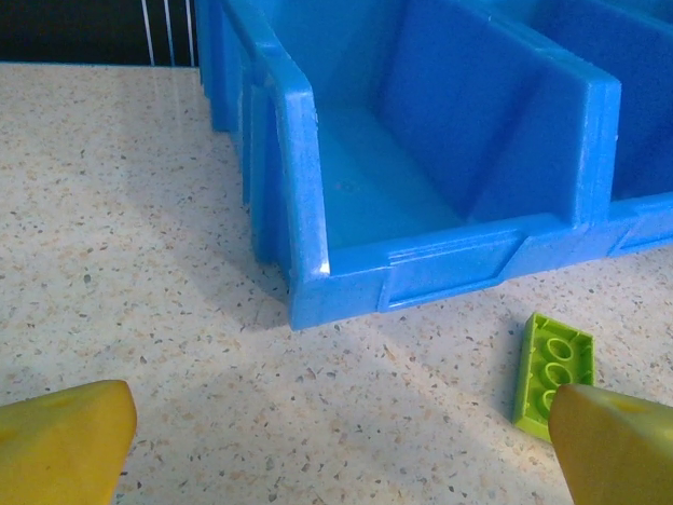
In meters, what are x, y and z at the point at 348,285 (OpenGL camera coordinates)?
(0.005, -0.013, -0.166)

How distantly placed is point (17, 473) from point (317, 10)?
0.314 m

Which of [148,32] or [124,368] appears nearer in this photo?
[124,368]

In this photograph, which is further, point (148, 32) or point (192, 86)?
point (148, 32)

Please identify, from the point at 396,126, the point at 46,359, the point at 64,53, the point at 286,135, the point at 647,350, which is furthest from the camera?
the point at 64,53

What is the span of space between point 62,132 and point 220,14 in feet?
0.456

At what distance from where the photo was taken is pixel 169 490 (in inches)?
5.87

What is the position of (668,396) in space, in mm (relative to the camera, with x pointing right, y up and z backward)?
(169, -73, -213)

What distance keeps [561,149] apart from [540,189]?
0.075 feet

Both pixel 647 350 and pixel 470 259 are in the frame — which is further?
pixel 647 350

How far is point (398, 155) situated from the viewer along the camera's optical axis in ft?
1.063

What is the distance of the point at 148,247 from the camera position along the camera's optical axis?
226mm

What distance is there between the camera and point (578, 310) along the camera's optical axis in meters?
0.245

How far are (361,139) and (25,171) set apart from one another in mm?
227

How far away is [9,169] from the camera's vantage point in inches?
9.88

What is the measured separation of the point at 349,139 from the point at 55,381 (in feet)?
0.809

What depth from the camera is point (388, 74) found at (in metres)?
0.336

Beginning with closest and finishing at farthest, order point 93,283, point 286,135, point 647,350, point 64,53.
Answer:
1. point 286,135
2. point 93,283
3. point 647,350
4. point 64,53

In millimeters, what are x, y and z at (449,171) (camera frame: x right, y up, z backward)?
(77, 55, -286)

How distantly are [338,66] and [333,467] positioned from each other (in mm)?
284

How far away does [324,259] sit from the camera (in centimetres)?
15.6

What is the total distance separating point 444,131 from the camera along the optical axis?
28.2 centimetres

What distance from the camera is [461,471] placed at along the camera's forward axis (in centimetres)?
17.0
